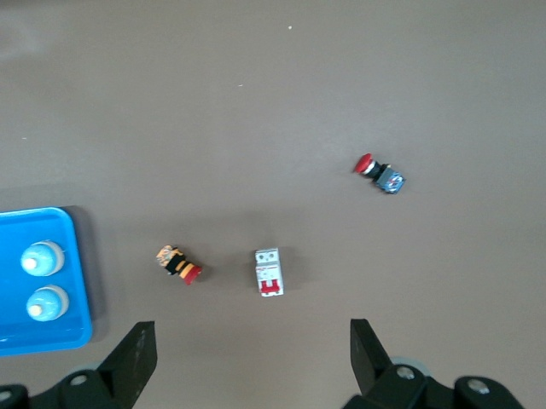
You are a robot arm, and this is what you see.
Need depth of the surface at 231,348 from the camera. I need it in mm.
618 mm
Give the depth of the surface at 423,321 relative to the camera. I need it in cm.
59.8 cm
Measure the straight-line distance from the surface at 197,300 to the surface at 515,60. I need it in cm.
69.1 cm
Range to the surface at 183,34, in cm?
56.5 cm
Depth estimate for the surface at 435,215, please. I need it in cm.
57.9 cm
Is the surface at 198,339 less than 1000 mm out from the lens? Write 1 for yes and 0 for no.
1
